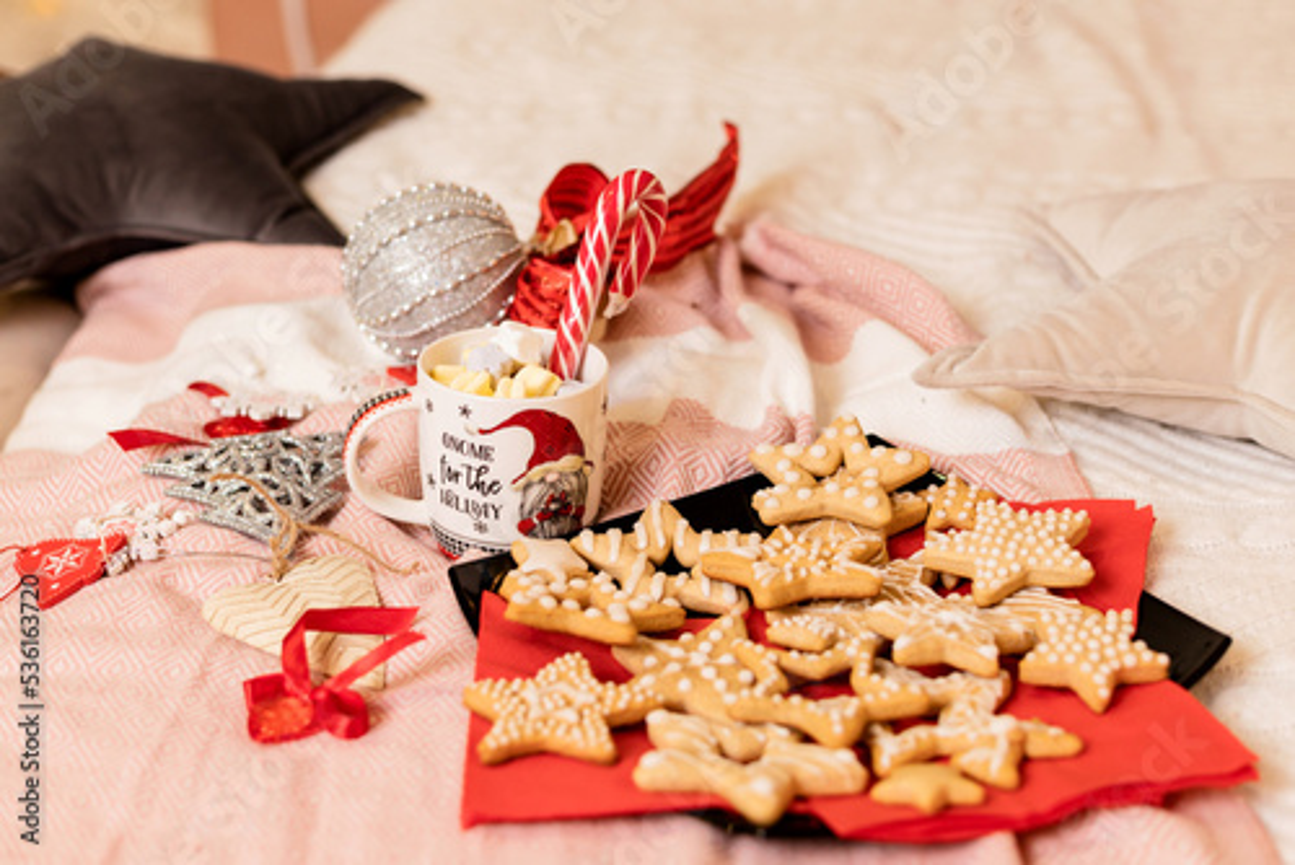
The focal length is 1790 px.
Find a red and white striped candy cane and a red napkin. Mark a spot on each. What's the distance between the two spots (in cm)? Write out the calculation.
Red and white striped candy cane: pixel (602, 260), depth ~ 78.5 cm
Red napkin: pixel (1052, 788), depth ~ 62.2 cm
Offset in the image plane ~ 25.7 cm
Depth offset = 78.5 - 62.2 = 16.3 cm
Distance = sqrt(offset in the image plane**2 + depth offset**2) = sqrt(25.7**2 + 16.3**2) = 30.4 cm
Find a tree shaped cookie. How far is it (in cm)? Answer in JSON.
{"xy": [744, 773], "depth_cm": 61.7}
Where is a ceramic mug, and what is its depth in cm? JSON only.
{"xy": [493, 454], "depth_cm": 73.7}
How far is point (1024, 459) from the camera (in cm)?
83.8
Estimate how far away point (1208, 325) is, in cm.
84.3
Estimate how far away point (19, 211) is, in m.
1.032
